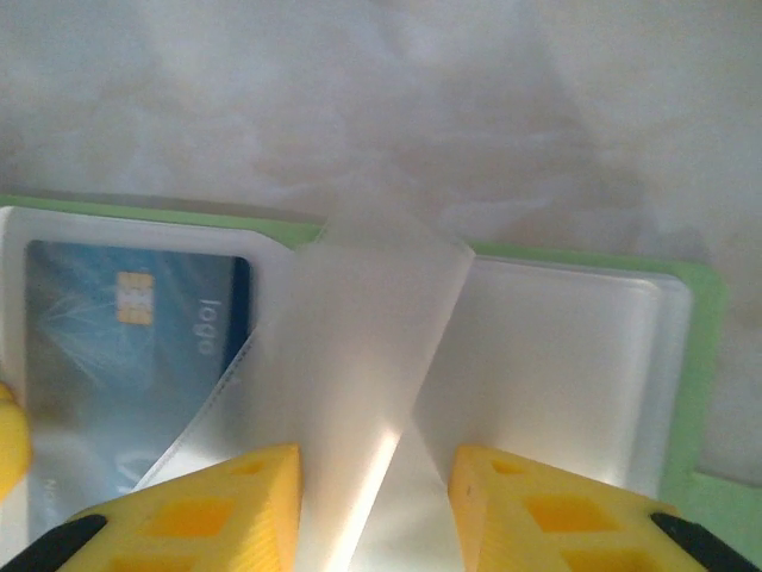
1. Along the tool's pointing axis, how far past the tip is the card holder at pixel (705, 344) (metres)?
0.007 metres along the approach axis.
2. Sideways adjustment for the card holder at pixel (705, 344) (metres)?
Maybe 0.062 metres right.
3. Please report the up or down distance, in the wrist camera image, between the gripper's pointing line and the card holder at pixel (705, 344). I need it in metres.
Nudge it 0.024 metres up.
